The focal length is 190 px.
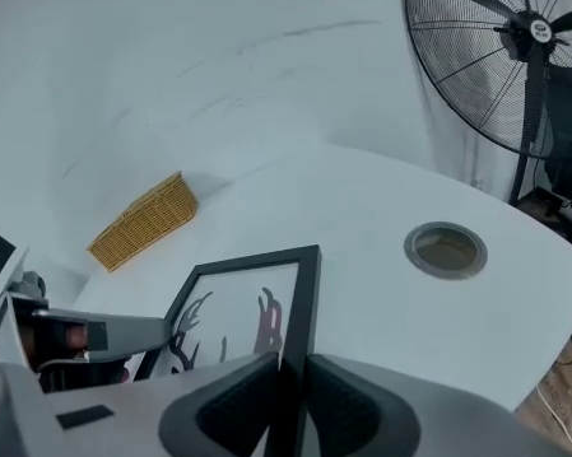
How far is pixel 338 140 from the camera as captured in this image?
1.735 ft

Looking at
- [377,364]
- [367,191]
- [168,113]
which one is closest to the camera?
[377,364]

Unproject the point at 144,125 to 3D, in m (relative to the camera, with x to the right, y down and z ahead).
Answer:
(-0.356, -0.270, 0.409)

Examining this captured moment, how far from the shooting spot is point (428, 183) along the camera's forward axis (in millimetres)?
203

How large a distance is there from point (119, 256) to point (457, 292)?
61.4cm

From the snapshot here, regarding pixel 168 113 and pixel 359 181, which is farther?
pixel 168 113

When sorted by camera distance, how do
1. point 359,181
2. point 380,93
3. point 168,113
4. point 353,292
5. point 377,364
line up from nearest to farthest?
1. point 377,364
2. point 353,292
3. point 359,181
4. point 168,113
5. point 380,93

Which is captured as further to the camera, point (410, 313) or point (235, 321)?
point (235, 321)

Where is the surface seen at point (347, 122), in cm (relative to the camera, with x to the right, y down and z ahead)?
(16.9, -30.5, 50.8)

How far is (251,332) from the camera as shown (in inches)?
4.81

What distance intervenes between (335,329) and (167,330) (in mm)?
139

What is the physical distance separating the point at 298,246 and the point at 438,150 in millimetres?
753

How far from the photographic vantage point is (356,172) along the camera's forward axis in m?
0.295

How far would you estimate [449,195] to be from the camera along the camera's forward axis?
0.564 feet

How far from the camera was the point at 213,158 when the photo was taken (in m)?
0.492

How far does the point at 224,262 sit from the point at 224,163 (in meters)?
0.396

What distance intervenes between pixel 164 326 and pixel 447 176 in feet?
3.212

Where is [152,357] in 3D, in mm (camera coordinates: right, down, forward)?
(-123, 111, 130)

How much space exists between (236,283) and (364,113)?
58.0cm

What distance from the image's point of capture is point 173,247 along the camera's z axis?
0.329m

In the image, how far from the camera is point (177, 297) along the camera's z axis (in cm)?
16.8

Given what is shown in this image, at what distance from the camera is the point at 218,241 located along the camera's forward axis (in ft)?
0.896

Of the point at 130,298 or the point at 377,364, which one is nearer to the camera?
the point at 377,364
